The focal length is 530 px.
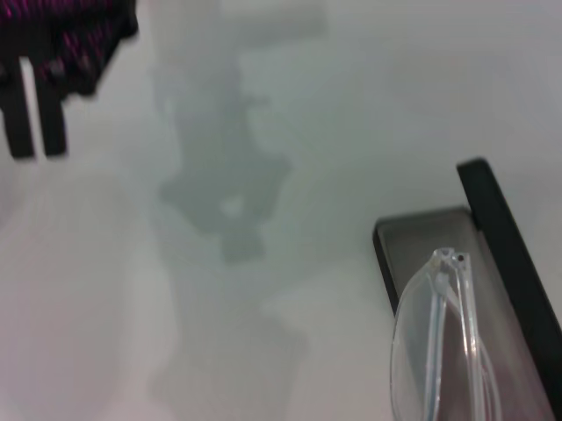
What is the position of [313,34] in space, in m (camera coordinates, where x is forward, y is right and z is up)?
(0.439, 0.022, 0.146)

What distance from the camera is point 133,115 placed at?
39.5cm

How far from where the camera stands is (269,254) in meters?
0.34

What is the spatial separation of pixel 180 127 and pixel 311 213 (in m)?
0.12

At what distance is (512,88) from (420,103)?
75 millimetres

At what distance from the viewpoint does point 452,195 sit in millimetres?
367

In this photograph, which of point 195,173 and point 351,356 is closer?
point 351,356

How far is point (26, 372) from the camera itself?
0.31 m

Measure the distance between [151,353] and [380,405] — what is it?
0.443 ft

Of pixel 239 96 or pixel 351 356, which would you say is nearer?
pixel 351 356

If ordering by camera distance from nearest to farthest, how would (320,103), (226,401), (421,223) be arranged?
1. (226,401)
2. (421,223)
3. (320,103)

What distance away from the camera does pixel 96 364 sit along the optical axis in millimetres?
309

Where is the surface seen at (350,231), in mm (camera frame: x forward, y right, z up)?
(352, 42, -13)

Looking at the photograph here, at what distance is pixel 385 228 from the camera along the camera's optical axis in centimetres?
34.8

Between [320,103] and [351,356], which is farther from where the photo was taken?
[320,103]

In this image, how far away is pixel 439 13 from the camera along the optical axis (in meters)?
0.45

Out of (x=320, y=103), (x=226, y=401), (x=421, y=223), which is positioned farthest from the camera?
(x=320, y=103)

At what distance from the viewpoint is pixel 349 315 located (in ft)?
1.07

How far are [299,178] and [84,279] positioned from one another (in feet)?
0.50

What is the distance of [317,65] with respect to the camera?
16.61 inches

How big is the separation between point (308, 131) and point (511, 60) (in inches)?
7.07

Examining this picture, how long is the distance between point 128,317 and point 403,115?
0.24 meters

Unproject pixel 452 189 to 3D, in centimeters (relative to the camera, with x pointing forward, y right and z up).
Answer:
(36.9, 11.5, 1.5)
